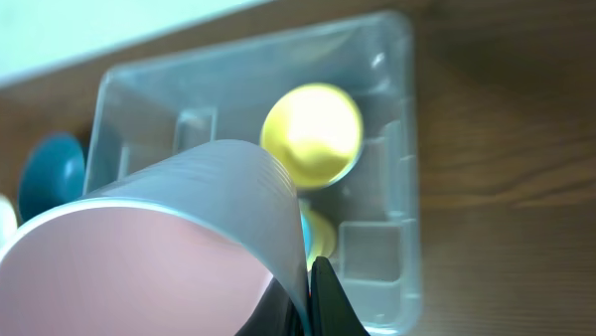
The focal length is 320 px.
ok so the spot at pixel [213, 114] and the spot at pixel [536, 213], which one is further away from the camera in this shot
spot at pixel [213, 114]

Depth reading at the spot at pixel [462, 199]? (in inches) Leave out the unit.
14.2

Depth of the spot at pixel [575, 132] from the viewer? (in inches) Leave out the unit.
13.0

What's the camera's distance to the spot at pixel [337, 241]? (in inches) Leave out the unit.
15.9

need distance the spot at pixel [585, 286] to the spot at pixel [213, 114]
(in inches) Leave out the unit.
19.8

